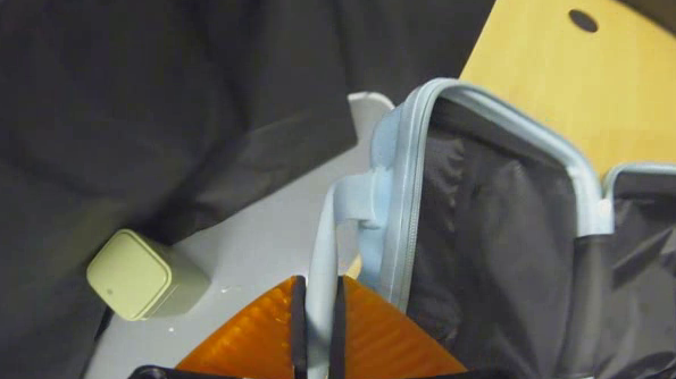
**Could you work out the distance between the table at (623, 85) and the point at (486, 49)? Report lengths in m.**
0.22 m

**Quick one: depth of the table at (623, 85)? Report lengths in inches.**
14 in

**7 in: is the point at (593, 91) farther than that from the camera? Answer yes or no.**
Yes

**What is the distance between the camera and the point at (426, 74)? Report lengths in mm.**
930 mm

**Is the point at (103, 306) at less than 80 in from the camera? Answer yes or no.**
Yes

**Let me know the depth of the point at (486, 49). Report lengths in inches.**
15 in

